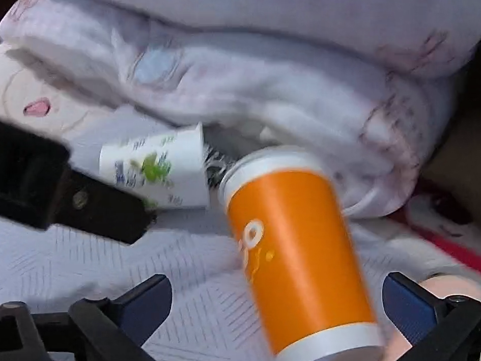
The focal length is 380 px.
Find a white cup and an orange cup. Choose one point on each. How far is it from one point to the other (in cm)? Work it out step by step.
White cup: at (159, 171), depth ≈ 26.3 cm
Orange cup: at (301, 253), depth ≈ 20.9 cm
Offset in the image plane ≈ 10.9 cm
Depth offset = 26.3 - 20.9 = 5.4 cm
Total distance = √(offset in the image plane² + depth offset²) = √(10.9² + 5.4²) = 12.2 cm
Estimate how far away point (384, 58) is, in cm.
30.3
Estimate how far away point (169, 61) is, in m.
0.360
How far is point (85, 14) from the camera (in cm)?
38.7
